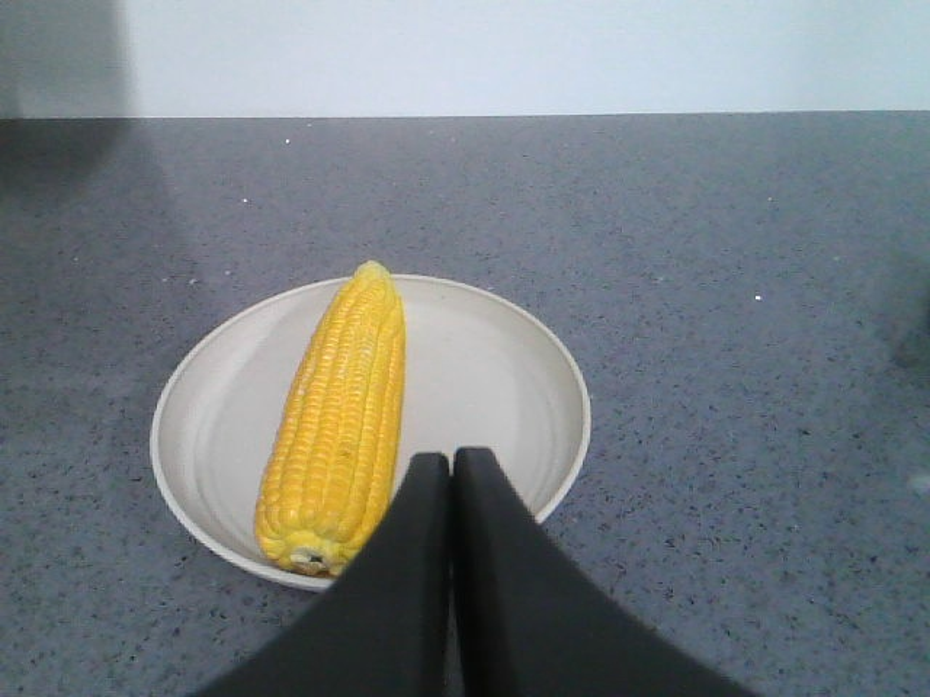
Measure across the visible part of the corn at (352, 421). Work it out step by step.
Real span ≈ 5.0 cm
Endpoints: (287, 402), (398, 436)
Span in pixels = sqrt((398 - 287)^2 + (436 - 402)^2) = 116 px
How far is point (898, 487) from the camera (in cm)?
32.7
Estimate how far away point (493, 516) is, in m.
0.092
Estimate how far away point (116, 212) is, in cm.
52.9
